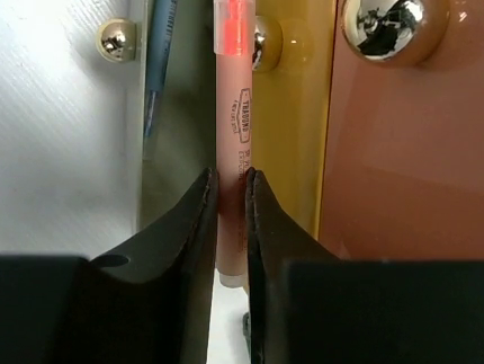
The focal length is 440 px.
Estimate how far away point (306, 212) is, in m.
0.144
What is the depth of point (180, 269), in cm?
6.9
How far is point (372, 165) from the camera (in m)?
0.115
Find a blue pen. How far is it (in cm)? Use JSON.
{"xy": [163, 23], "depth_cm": 20.2}
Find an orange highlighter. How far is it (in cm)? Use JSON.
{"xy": [232, 56], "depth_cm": 14.0}
